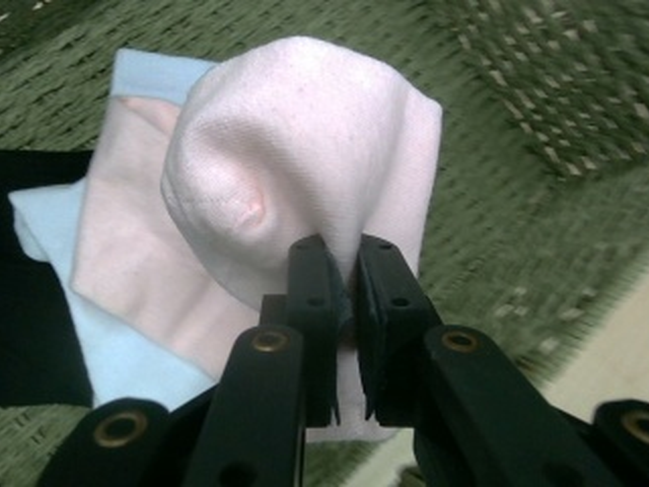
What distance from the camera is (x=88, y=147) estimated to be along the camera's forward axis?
0.216 m

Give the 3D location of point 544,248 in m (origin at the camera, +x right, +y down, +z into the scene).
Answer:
(0.104, 0.002, 0.215)

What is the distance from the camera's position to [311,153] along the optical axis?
8.8 cm

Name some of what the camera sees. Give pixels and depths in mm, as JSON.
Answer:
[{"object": "pink cloth", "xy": [305, 153], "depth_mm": 88}]

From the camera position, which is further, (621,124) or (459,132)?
(459,132)

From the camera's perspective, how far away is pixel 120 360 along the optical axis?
0.181m

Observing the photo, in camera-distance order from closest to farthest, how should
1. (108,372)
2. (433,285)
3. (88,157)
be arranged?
(108,372) < (88,157) < (433,285)

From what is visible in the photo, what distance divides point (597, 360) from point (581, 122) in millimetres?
151

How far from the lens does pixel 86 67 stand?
0.219 m

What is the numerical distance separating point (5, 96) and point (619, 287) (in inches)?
10.89

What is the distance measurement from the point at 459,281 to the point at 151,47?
0.215 m

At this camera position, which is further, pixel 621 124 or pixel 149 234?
pixel 621 124

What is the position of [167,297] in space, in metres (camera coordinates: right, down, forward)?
(-0.068, 0.023, 0.186)

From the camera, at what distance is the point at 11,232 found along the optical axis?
0.192 meters

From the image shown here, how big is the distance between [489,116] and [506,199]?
0.053 m

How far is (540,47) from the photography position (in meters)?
0.237

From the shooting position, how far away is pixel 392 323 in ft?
0.245

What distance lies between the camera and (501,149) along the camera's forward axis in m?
0.278
